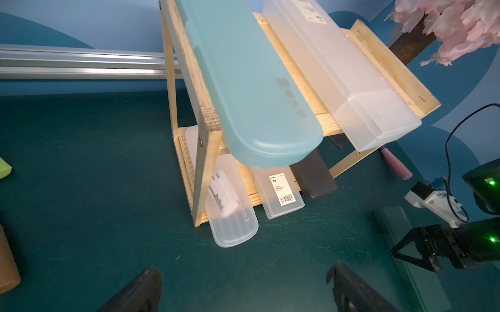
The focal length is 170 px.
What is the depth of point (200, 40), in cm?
12.0
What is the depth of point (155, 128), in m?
0.341
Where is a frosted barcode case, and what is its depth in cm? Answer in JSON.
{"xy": [281, 194], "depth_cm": 30.1}
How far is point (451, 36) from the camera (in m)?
0.272
